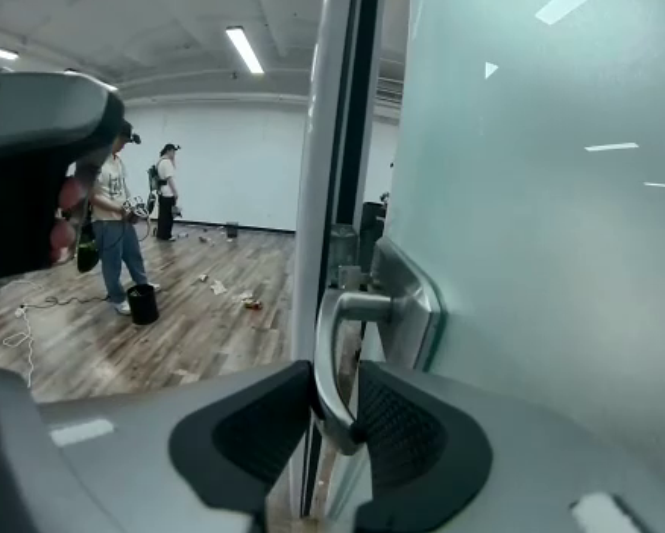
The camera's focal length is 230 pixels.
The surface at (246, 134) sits 12.0 feet from the camera.
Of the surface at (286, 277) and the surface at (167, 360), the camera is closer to the surface at (167, 360).
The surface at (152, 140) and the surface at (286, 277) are 13.3 feet apart.
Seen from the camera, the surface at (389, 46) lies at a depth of 8.0 feet.
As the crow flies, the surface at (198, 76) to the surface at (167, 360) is 15.6 feet.
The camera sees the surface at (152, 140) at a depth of 11.3 feet.
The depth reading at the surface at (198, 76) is 10.1 feet.
